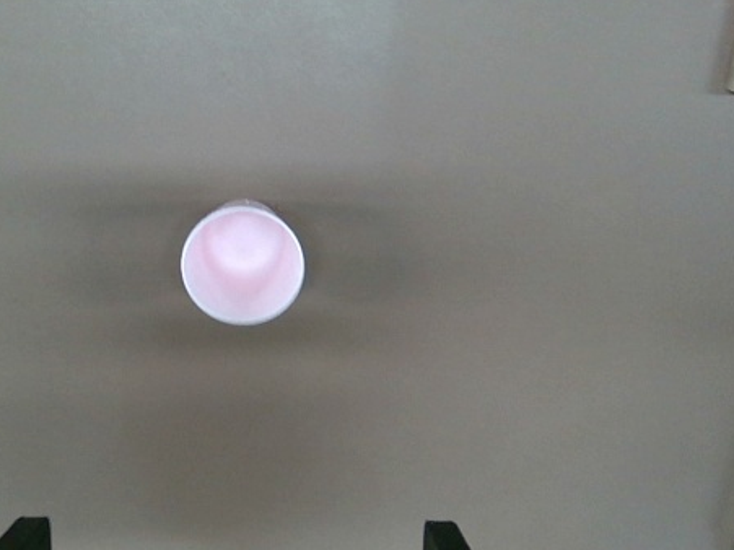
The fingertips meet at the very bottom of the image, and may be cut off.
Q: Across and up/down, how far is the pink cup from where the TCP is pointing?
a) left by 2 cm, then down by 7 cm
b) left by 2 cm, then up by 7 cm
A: b) left by 2 cm, then up by 7 cm
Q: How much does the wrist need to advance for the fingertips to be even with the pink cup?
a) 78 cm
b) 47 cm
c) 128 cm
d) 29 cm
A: d) 29 cm
